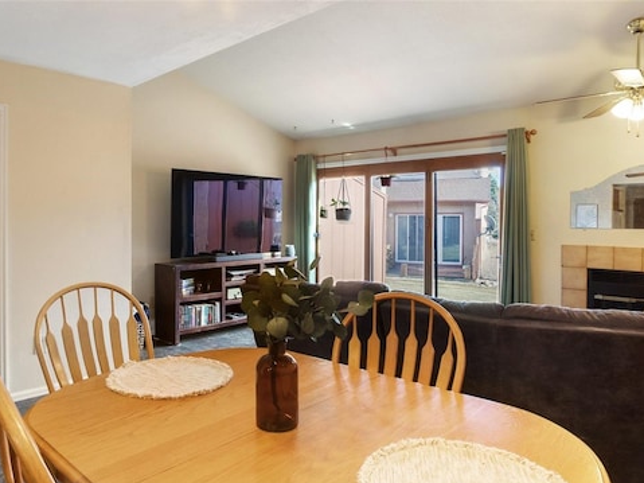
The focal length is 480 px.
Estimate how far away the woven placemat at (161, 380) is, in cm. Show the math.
Edges: (105, 381), (233, 373)
True span ≈ 38.7 cm
Apparent span = √((233 − 105)² + (381 − 373)²) = 128 px
Distance = focal length × true span ÷ apparent span = 480 × 38.7 ÷ 128 = 145.1 cm
